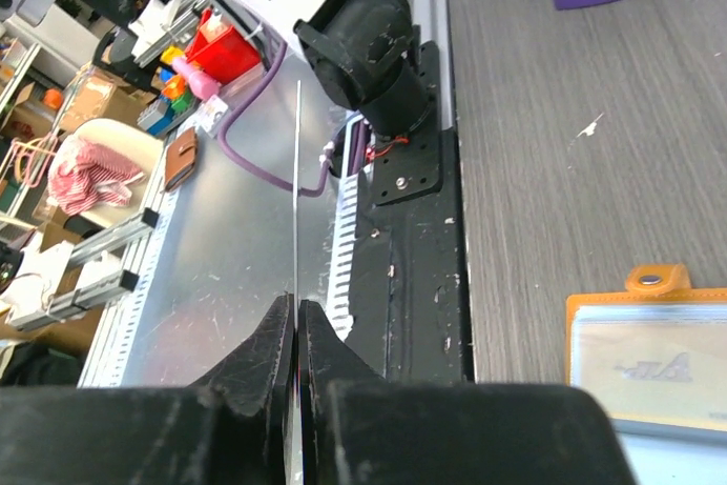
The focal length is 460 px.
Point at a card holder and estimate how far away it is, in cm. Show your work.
Location: (657, 337)
Endpoints: (656, 265), (656, 435)
Size in pixels = 435 - 265 = 170 px
Actual size ~ 8.8 cm
Depth = focal length * actual size / size in pixels = 460 * 8.8 / 170 = 23.8 cm
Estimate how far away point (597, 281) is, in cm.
28.8
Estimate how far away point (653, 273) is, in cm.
24.5
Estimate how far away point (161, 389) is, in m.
0.034
